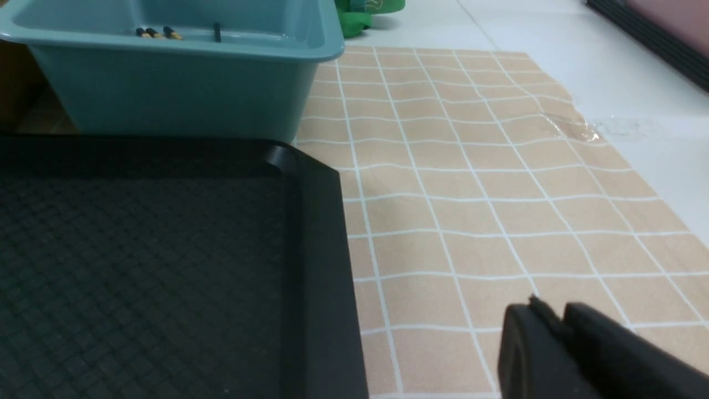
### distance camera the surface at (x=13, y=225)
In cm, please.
Estimated at 31.4 cm.

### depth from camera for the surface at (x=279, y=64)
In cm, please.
The surface at (x=279, y=64) sits about 33.4 cm away.

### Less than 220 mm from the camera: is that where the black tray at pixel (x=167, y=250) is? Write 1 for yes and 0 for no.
0

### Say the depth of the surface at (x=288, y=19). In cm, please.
57.0 cm, roughly.

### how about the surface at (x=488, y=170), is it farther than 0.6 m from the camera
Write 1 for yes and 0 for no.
0

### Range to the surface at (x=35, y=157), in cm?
Around 34.9 cm.

